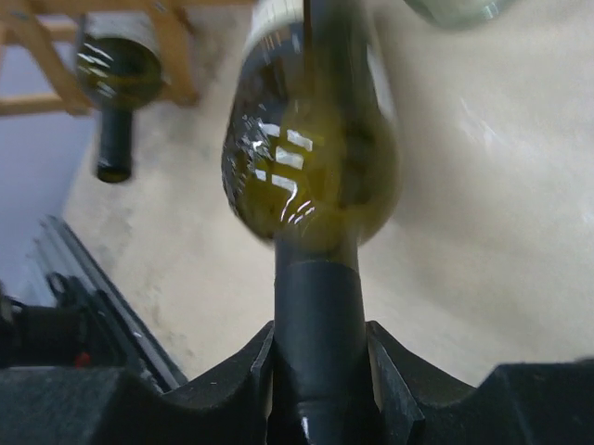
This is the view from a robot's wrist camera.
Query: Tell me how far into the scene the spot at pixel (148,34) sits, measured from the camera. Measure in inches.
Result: about 14.4 inches
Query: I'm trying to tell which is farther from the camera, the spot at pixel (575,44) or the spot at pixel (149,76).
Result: the spot at pixel (149,76)
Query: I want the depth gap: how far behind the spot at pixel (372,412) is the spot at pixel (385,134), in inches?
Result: about 2.1 inches
